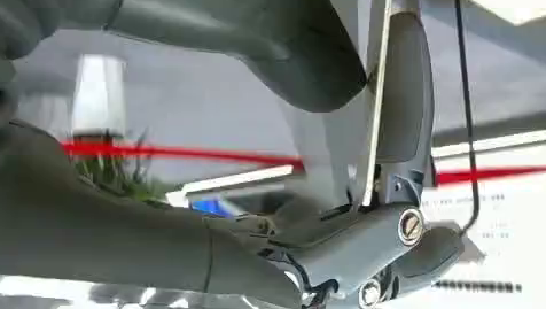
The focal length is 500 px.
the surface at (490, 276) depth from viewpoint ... 5.225m
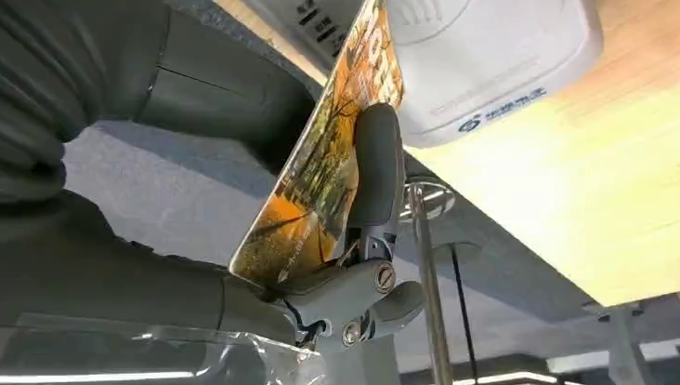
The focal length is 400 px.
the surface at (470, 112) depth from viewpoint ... 0.164m
